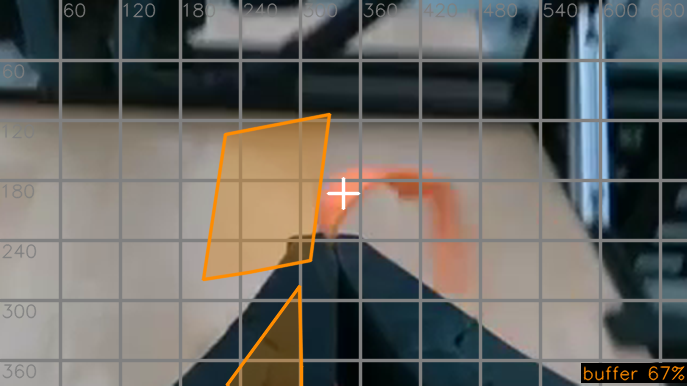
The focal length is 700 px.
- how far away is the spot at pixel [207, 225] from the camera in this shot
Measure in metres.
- approx. 0.449 m
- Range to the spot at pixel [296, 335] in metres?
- approx. 0.073 m
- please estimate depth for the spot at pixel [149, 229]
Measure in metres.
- approx. 0.439 m
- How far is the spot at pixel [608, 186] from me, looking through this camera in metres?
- approx. 0.514 m
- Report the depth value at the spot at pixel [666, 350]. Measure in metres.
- approx. 0.429 m
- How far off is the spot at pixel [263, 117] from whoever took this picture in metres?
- approx. 0.539 m
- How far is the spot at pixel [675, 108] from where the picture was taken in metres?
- approx. 0.593 m
